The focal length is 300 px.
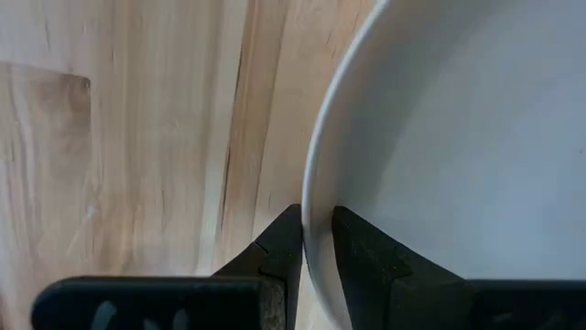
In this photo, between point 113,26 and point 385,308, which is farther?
point 113,26

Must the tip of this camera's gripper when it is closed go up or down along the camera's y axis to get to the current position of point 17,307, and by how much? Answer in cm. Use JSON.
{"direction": "down", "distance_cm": 3.7}

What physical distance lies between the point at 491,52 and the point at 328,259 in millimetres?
88

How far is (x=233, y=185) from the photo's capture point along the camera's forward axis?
0.347ft

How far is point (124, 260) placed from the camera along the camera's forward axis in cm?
11.3

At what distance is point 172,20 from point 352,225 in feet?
0.263

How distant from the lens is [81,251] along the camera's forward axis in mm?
111

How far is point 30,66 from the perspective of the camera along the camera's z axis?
8.9cm

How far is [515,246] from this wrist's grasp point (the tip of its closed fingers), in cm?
8.1

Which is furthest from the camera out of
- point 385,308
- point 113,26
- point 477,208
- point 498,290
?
point 477,208

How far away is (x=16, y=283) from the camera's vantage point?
11.3 cm

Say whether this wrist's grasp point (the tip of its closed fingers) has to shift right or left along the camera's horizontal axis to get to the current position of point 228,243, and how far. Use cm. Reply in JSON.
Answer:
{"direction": "left", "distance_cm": 3.6}

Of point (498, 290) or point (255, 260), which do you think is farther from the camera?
point (255, 260)

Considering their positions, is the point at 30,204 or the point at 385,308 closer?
the point at 385,308

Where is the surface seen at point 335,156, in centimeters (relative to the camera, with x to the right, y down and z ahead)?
(1.4, -0.4, 10.1)

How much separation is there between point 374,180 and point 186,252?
0.250 ft

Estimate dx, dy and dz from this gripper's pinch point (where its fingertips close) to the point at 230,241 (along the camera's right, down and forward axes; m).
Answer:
(-0.035, 0.009, 0.004)

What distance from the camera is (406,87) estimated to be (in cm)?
9.6

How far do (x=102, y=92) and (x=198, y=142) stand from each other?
0.033 metres

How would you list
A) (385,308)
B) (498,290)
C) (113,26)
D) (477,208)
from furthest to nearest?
1. (477,208)
2. (113,26)
3. (385,308)
4. (498,290)

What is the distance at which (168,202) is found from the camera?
10.6cm

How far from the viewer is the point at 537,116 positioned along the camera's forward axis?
0.102 m

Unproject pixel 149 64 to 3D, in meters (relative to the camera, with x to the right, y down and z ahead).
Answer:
(-0.045, -0.032, 0.090)

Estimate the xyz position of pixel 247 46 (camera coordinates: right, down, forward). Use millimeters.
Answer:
(-14, -37, 91)

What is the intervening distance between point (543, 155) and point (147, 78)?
13.9 cm

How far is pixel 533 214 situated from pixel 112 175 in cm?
15.8

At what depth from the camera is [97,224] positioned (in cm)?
10.7
